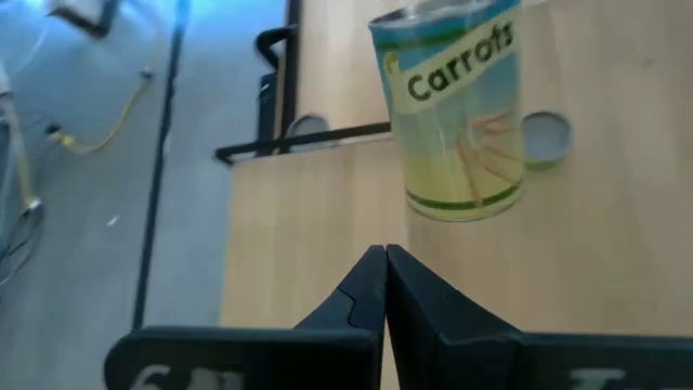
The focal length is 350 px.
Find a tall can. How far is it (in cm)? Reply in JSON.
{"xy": [446, 43], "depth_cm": 14.4}
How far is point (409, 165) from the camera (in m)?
0.189
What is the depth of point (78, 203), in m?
2.076
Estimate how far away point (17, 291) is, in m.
2.057
